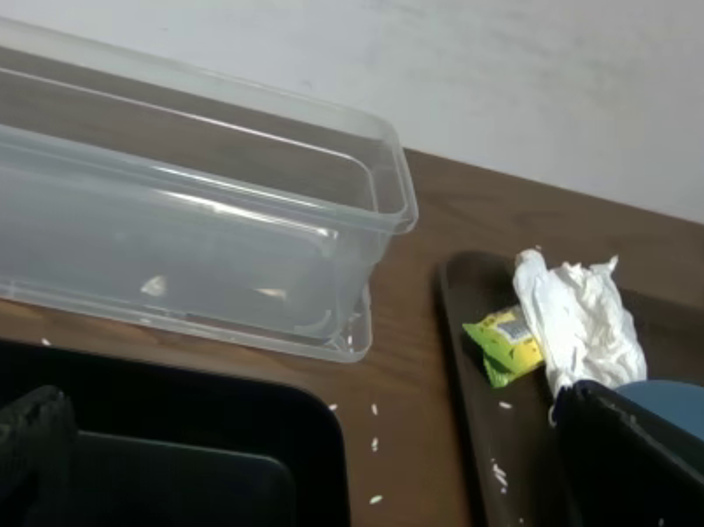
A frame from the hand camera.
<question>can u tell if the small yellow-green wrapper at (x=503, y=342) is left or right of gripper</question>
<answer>right</answer>
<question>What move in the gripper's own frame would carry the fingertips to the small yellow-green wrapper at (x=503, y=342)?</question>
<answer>right by 4.6 inches, down by 5.9 inches, forward by 8.1 inches</answer>
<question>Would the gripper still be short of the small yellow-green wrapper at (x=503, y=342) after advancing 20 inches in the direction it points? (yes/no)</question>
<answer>no</answer>
